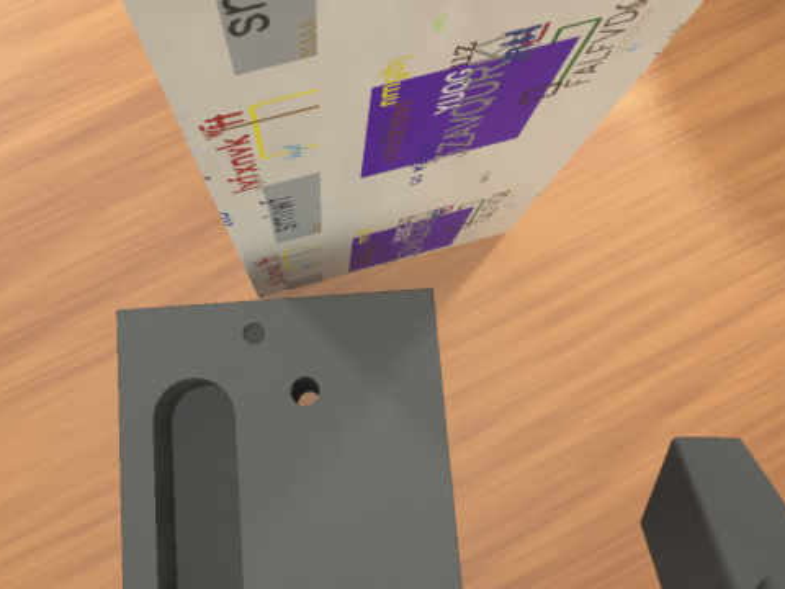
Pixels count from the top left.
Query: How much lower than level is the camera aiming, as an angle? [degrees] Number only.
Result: 78
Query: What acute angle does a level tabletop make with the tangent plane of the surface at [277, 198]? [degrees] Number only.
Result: 90
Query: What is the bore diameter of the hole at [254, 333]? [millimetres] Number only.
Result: 6
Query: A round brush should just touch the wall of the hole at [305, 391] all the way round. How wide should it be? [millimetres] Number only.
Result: 8
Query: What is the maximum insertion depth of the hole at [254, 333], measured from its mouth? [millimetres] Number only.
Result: 3
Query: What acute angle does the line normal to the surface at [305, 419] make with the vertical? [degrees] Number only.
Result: 0
